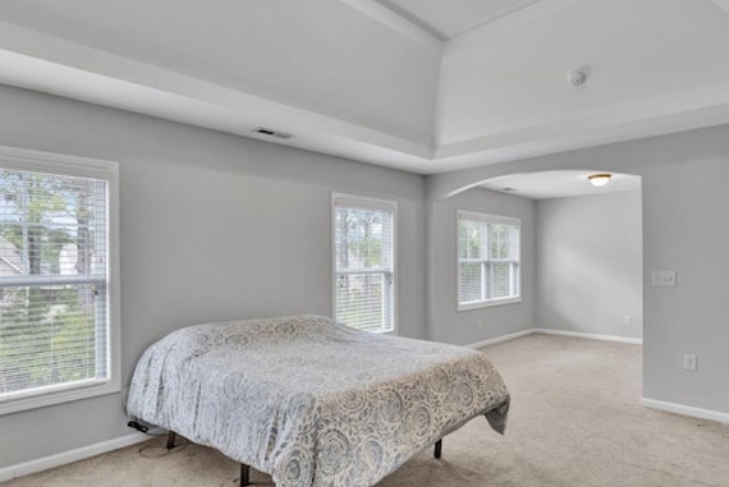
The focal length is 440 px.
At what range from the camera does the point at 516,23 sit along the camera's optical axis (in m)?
3.25

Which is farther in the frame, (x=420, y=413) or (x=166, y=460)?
(x=166, y=460)

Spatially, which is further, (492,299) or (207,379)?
(492,299)

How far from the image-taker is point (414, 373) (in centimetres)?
241

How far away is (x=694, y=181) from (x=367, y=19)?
9.58 feet

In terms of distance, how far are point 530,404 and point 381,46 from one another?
130 inches

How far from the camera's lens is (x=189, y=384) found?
276 cm

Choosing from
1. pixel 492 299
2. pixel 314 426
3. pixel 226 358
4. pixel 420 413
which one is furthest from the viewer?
pixel 492 299

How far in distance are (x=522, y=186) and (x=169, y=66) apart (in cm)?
502

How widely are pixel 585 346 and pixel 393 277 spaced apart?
11.2 ft

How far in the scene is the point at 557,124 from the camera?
12.1 ft

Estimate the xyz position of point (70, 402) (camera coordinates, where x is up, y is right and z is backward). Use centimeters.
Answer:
(-104, -190, -303)

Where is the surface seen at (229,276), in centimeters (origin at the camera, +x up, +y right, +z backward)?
(-28, -111, -377)

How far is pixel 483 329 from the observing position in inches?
252

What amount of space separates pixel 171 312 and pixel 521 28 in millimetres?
3371

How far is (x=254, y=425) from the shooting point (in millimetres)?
2241

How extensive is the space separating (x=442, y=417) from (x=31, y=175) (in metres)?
2.91

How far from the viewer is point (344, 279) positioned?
4687mm

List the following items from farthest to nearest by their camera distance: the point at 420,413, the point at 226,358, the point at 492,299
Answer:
1. the point at 492,299
2. the point at 226,358
3. the point at 420,413

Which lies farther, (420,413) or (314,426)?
(420,413)

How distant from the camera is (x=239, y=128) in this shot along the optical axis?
3661 millimetres

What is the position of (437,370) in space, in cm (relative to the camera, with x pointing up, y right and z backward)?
(-73, 43, -251)

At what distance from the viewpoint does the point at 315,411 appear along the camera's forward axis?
1970 mm
